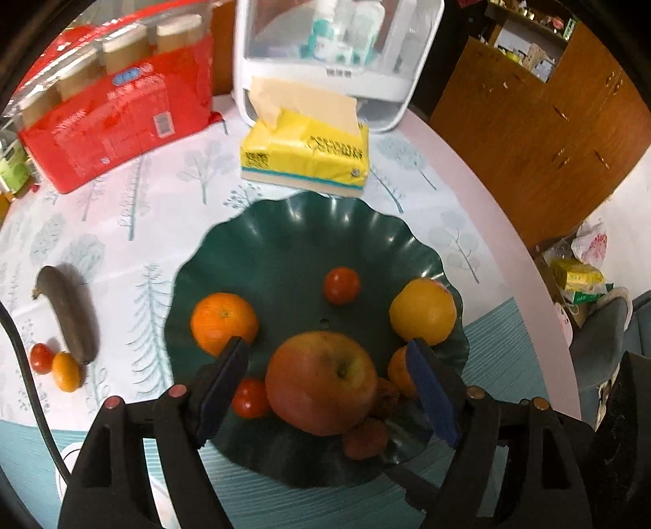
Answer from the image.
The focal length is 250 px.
**After rotating the image a quarter turn to the right, would the tomato near x=342, y=285 sit above or below the small orange near x=222, y=316?**
below

**To nest the tomato near x=342, y=285 onto the small orange near x=222, y=316, which horizontal direction must the tomato near x=342, y=285 move as the camera sees it: left or right?**
left

